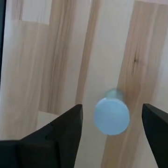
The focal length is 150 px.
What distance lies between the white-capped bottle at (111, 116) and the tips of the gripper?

0.5 centimeters.

